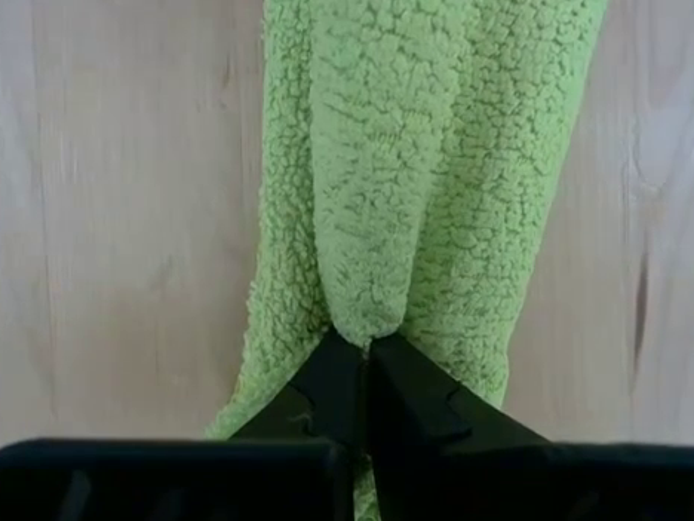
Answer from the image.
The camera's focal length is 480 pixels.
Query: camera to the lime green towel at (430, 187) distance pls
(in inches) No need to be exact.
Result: Roughly 4 inches.
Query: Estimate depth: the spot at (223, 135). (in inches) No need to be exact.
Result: Roughly 4 inches.
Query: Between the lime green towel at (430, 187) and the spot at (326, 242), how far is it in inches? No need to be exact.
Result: Roughly 1 inch.
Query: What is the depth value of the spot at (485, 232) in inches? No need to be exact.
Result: Roughly 4 inches.
